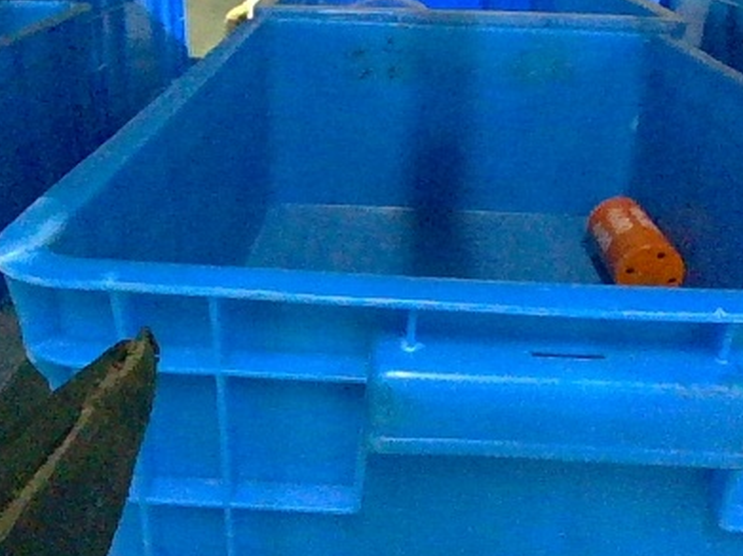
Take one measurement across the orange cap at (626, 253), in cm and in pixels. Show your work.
Real span ≈ 4.6 cm
Opposite edges: (604, 268), (662, 230)
Span in the image = √((662 − 604)² + (268 − 230)²) = 69 px
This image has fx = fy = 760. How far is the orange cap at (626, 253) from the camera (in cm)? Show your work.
Distance = focal length × real span ÷ span in the image = 760 × 4.6 ÷ 69 = 50.7 cm
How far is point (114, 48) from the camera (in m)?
0.77
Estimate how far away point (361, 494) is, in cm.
22.6
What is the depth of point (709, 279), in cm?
46.2
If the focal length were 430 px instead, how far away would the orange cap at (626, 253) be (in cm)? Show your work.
Distance = focal length × real span ÷ span in the image = 430 × 4.6 ÷ 69 = 28.7 cm
